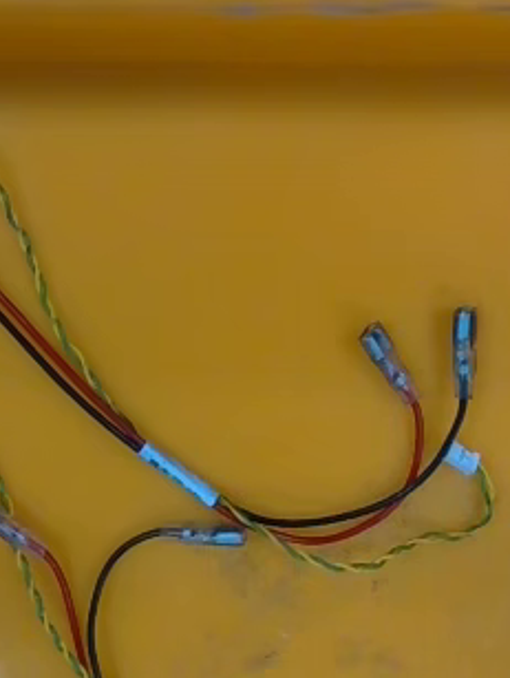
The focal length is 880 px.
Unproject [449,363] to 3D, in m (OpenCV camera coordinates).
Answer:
(0.049, 0.006, 0.217)

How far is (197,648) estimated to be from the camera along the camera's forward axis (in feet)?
0.777

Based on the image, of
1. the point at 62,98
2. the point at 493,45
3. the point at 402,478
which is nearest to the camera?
the point at 493,45

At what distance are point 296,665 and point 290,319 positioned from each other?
0.321ft

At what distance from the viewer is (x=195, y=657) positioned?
23.8cm

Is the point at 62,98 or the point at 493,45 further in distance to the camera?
the point at 62,98

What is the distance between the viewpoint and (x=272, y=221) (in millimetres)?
209

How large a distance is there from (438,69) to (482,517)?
4.49 inches

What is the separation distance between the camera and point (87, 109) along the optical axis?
203 mm

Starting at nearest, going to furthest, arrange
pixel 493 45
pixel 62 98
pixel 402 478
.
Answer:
pixel 493 45
pixel 62 98
pixel 402 478

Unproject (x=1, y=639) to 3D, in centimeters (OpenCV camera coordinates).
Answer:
(-6.9, 8.1, 23.6)

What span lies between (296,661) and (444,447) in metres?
0.074

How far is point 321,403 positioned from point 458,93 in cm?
8.1

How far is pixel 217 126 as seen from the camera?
204 mm

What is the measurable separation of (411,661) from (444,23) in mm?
169

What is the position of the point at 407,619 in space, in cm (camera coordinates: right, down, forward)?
(4.2, 7.6, 23.5)

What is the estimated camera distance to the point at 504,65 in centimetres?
19.8

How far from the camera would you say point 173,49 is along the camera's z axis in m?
0.182

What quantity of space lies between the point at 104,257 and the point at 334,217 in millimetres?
56

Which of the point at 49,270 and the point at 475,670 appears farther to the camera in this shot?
the point at 475,670

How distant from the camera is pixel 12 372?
21.8cm

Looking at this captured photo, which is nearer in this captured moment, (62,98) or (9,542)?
(62,98)

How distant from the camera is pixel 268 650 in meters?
0.237
